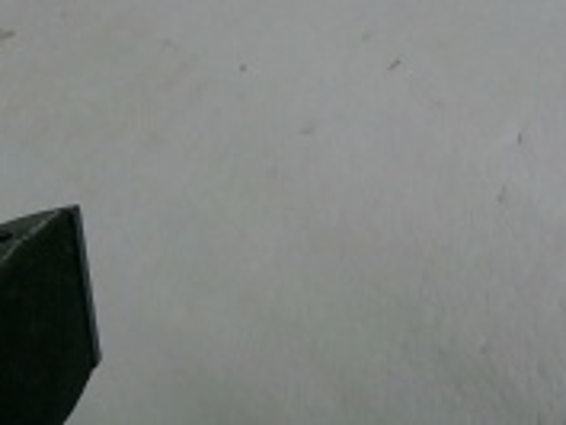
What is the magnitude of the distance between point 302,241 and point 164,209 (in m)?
0.04

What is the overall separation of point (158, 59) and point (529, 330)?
132mm

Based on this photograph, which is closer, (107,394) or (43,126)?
(107,394)

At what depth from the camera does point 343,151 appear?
18.1 centimetres

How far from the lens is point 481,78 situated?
0.614 feet

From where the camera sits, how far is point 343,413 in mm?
144

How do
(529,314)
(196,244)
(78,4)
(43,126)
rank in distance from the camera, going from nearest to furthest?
(529,314) → (196,244) → (43,126) → (78,4)

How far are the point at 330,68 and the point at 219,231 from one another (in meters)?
0.06

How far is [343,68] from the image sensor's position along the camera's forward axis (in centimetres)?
19.7

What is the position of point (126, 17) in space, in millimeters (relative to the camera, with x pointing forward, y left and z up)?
(224, 49, 62)

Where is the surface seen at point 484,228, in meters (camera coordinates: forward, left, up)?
(0.162, -0.048, -0.004)

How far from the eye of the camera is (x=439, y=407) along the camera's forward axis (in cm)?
14.1

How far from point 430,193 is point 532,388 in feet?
0.17

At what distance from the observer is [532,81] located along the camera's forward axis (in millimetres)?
184

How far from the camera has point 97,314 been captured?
0.17 metres

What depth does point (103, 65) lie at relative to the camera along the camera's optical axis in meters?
0.21

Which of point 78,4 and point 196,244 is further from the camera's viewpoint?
point 78,4

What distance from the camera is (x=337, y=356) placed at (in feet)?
0.50

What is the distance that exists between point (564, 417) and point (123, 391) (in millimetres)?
93

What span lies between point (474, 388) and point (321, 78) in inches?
3.81

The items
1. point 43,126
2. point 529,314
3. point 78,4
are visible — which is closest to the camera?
point 529,314

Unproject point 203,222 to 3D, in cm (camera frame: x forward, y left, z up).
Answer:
(17.6, 1.9, -0.2)

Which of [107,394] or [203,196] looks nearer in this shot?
[107,394]
